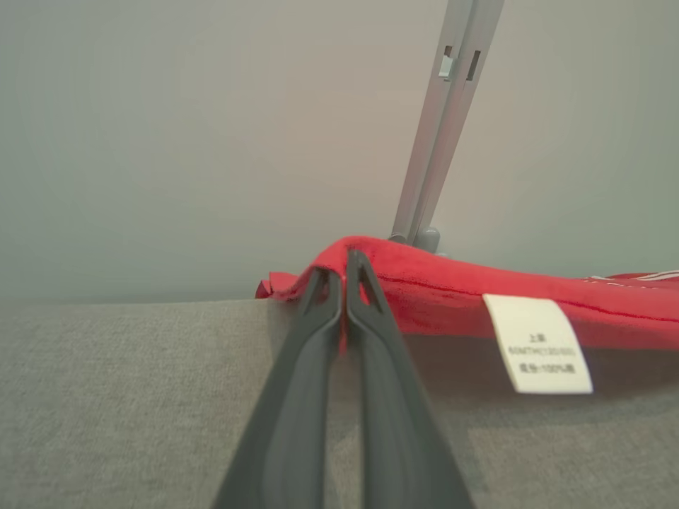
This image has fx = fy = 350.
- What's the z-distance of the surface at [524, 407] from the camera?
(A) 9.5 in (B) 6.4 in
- B
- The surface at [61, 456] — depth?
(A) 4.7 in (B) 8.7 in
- A
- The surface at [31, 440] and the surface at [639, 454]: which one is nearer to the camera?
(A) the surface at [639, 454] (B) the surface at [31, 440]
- B
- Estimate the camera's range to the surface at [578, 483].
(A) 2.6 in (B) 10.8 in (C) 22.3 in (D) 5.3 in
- D
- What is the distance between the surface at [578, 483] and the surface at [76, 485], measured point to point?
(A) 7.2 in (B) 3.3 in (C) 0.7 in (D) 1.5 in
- A
